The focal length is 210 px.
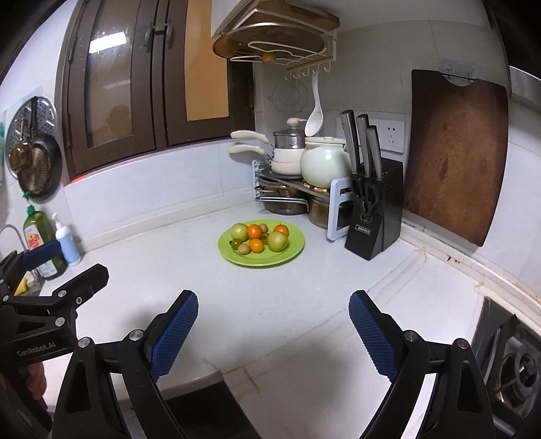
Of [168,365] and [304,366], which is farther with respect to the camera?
[304,366]

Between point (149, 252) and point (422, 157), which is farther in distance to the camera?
point (149, 252)

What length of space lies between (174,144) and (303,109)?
47.1 centimetres

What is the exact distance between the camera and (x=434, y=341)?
241mm

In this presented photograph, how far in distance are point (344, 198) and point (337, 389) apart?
41.1 cm

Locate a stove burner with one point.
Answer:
(514, 371)

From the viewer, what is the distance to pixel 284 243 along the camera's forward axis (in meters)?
0.492

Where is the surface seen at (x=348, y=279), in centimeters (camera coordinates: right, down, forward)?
(15.6, 9.9, 40.9)

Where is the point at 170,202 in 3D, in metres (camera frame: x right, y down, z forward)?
(-0.360, -0.103, 0.658)

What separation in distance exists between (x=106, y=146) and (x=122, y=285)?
0.484 m

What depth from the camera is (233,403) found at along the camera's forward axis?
0.707ft

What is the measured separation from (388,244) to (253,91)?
0.735 meters

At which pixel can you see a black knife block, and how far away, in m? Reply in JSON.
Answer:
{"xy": [373, 216], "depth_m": 0.424}

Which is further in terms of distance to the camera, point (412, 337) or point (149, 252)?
point (149, 252)

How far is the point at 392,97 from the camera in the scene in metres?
0.412

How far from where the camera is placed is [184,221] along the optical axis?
0.691 meters

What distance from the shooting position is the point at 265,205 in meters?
0.733

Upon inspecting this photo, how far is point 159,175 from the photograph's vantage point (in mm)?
600

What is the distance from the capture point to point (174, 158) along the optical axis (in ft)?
1.984
